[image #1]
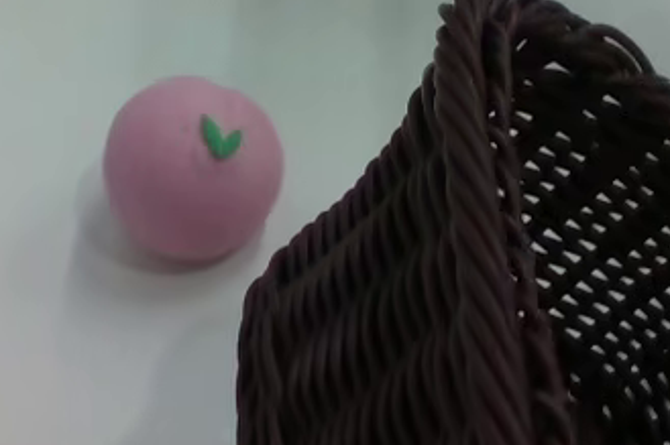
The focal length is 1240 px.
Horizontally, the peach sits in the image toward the left.
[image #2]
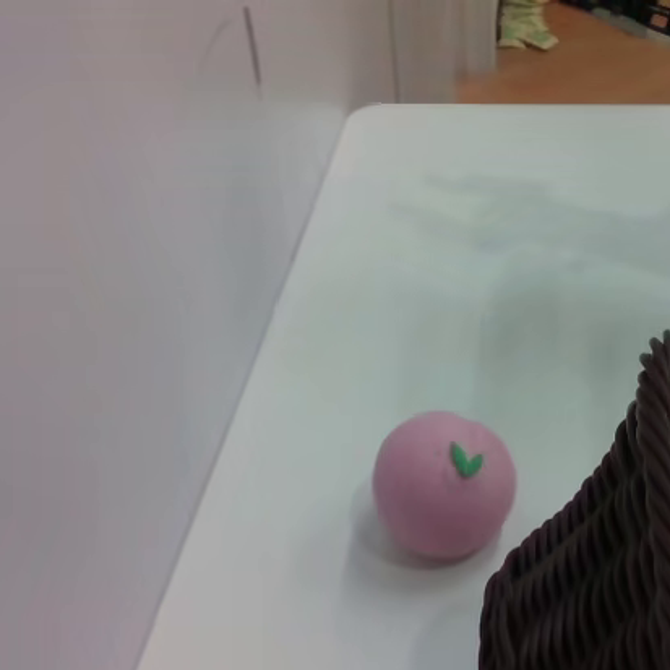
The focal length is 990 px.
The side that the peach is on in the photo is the right.
